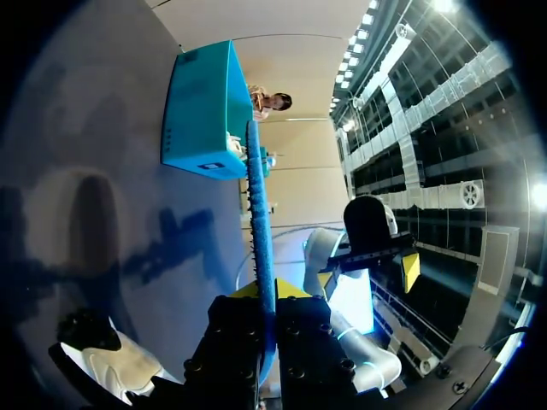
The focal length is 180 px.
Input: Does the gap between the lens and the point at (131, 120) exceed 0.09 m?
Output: yes
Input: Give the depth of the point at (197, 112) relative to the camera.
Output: 0.28 m
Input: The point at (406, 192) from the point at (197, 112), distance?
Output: 5.67 m
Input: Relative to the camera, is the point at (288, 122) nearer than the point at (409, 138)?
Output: yes
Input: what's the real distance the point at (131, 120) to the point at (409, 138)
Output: 5.58 m
